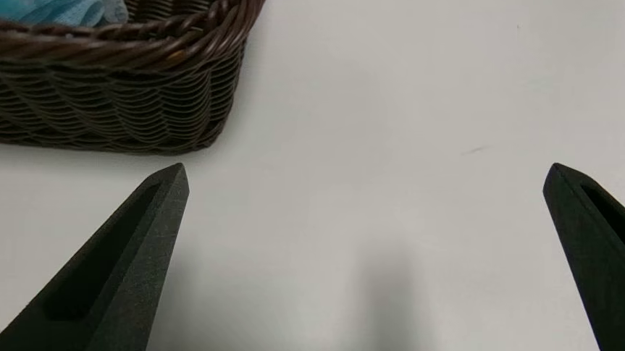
The nearer to the camera, of the spot at (336,183) and the spot at (64,245), is the spot at (64,245).
A straight line from the spot at (17,278) to the spot at (586,27) would be 425 millimetres long.
The distance separating the spot at (64,245) and the spot at (336,183) is roughly 140 millimetres.
From the lens, the spot at (32,61) is about 170 millimetres away.
The range from the camera to the spot at (262,182) is 258 millimetres.
The z-distance from the camera to the spot at (586,27) is 379 millimetres.
The distance from the camera to the spot at (304,210) comes out to 249 millimetres.
